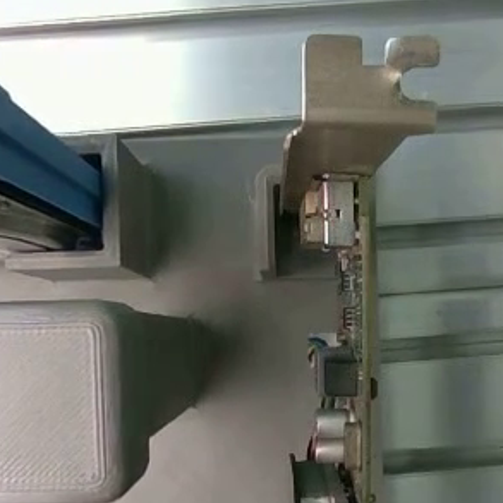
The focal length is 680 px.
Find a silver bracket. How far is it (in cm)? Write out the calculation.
Pixel: (359, 115)
Edges: (303, 121), (433, 128)
Size in pixels = sqrt((433 - 303)^2 + (128 - 121)^2) = 130 px
True size ≈ 2.2 cm
Distance from the camera = focal length * true size / size in pixels = 680 * 2.2 / 130 = 11.5 cm
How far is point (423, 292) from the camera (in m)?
0.240
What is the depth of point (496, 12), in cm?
23.8
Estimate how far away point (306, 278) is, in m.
0.234
